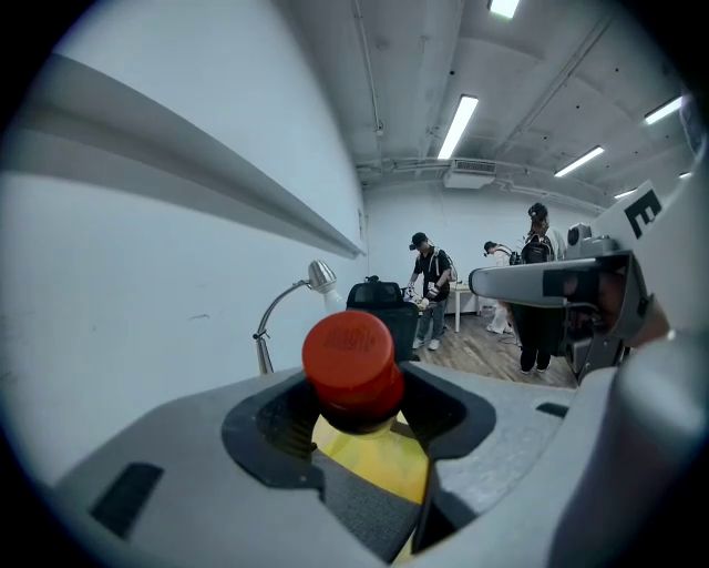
Question: Say which is nearer to the lens: the small bottle at pixel (352,359) or the spot at (325,153).
Answer: The small bottle at pixel (352,359) is in front.

Question: Say which is nearer to the lens: the spot at (274,310) or the spot at (367,259).
Answer: The spot at (274,310) is in front.

Question: Say which is nearer to the lens: the spot at (350,213) or the spot at (479,321).
Answer: The spot at (350,213) is in front.

